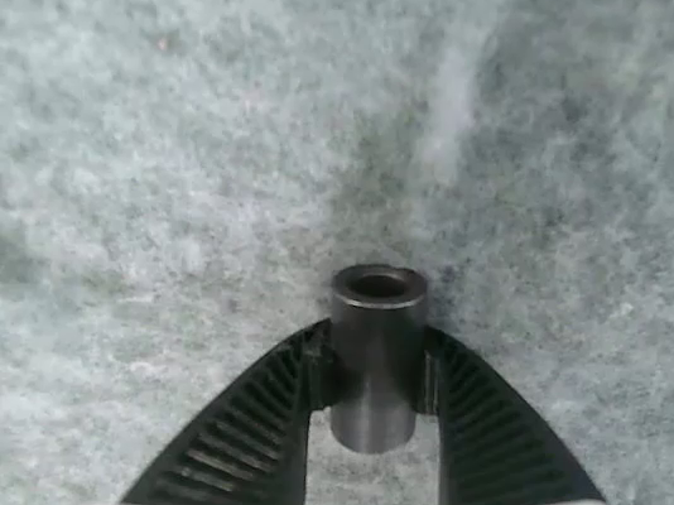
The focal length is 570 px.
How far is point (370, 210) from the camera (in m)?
0.115
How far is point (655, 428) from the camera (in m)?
0.134
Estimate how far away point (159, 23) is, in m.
0.103
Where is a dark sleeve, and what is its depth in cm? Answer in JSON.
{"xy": [375, 383], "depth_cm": 11.1}
